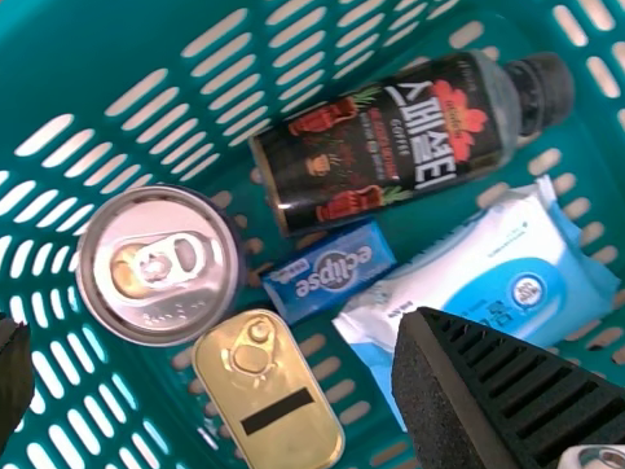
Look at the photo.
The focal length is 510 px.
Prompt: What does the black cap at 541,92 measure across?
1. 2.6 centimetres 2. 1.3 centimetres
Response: 1

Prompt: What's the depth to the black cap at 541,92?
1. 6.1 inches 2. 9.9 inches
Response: 2

